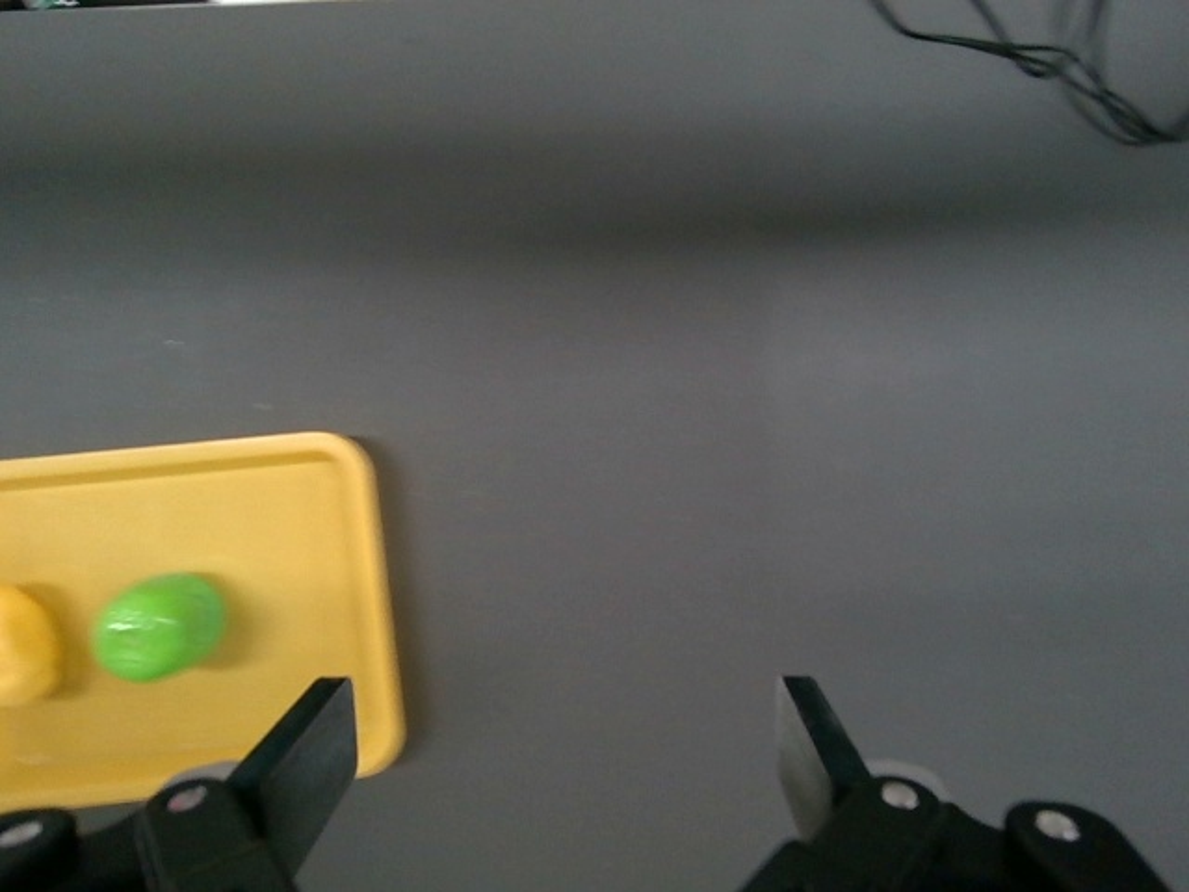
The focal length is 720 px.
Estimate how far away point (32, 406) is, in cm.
53.9
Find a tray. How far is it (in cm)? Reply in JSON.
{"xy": [279, 500], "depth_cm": 55.2}
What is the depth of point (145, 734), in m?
0.561
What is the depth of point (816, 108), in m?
0.552
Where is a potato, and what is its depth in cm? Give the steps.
Pixel: (25, 645)
Edges: (31, 593), (31, 703)
Size in the image = 703 - 593 = 110 px
Physical size ≈ 7.9 cm
Depth = focal length * physical size / size in the image = 720 * 7.9 / 110 = 51.7 cm
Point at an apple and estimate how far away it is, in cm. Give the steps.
Pixel: (162, 627)
Edges: (143, 580), (175, 674)
Size in the image = sqrt((175 - 143)^2 + (674 - 580)^2) = 99 px
Physical size ≈ 7.1 cm
Depth = focal length * physical size / size in the image = 720 * 7.1 / 99 = 51.6 cm
